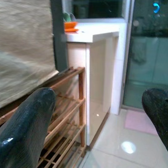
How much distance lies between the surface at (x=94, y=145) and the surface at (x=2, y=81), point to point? That's roughly 34.0 in.
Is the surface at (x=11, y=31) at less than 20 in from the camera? Yes.
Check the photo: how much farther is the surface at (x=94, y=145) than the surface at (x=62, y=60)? Close to 17.3 in.
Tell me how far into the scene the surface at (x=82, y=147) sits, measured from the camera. It's about 36.4 in away.
